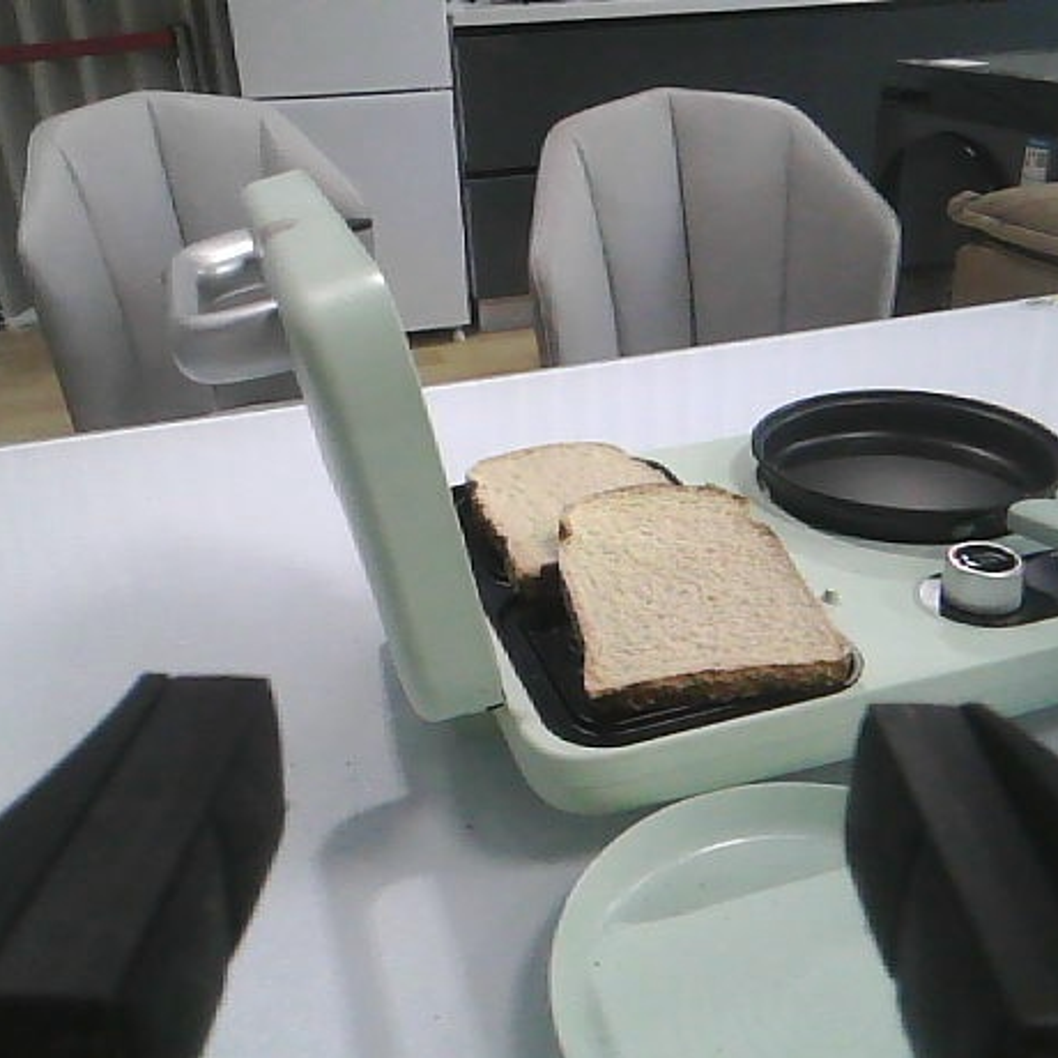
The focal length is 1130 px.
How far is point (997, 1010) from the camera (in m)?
0.075
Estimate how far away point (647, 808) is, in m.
0.467
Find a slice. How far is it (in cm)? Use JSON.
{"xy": [691, 603], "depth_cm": 47.5}
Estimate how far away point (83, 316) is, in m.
1.537
